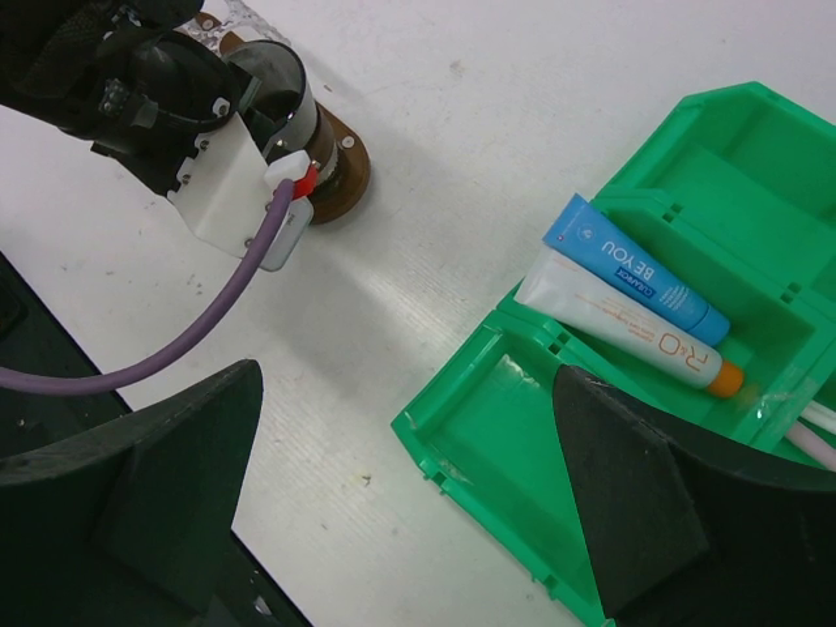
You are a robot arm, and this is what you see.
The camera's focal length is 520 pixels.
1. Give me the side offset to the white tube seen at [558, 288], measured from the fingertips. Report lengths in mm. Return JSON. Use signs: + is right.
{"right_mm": 107}
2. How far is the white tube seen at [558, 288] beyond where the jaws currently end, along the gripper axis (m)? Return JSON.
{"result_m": 0.173}
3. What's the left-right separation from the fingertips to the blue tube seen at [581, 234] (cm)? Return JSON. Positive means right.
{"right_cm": 12.6}
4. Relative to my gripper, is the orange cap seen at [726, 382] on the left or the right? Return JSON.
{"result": "right"}
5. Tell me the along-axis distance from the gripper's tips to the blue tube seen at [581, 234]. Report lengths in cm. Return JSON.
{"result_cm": 20.7}
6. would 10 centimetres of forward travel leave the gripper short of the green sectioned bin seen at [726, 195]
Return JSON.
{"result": true}
